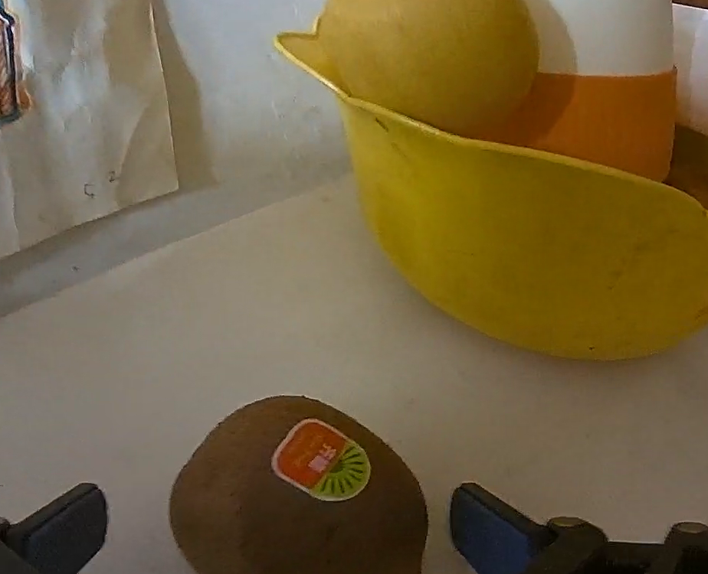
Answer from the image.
What's the straight distance from the brown kiwi near (x=299, y=526) over to the yellow bowl near (x=564, y=255) in millimetres? Just the number. Answer: 100
Next: the yellow bowl near (x=564, y=255) or the yellow pear near (x=430, y=33), which is closer to the camera? Answer: yellow pear
Need the farther of the brown kiwi near (x=299, y=526) and the surface at (x=231, y=399) from the camera. Answer: surface at (x=231, y=399)
What's the length of the vector from the yellow pear near (x=430, y=33) to the surface at (x=137, y=192) in millimetres? Just the number. Answer: 164
between the surface at (x=379, y=568) and the surface at (x=591, y=364) which is further from camera Answer: surface at (x=591, y=364)
The surface at (x=567, y=451) — depth in millimetres? Just the number. Answer: 176
The surface at (x=261, y=461) closer than the surface at (x=69, y=150)? Answer: Yes
